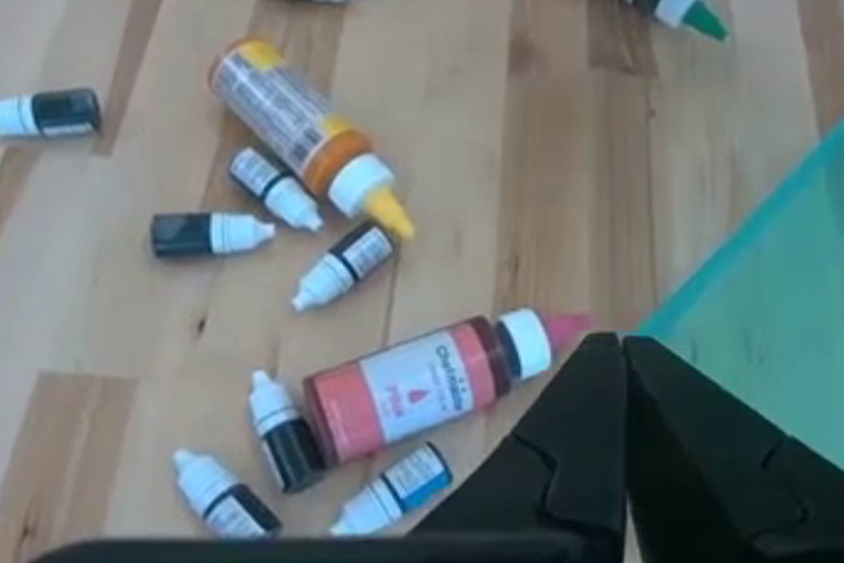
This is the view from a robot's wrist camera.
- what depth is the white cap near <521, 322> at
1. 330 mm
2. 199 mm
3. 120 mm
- 1.
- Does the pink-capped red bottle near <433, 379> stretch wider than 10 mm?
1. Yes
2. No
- 1.
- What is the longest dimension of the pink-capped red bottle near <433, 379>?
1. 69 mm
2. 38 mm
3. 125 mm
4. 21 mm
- 3.
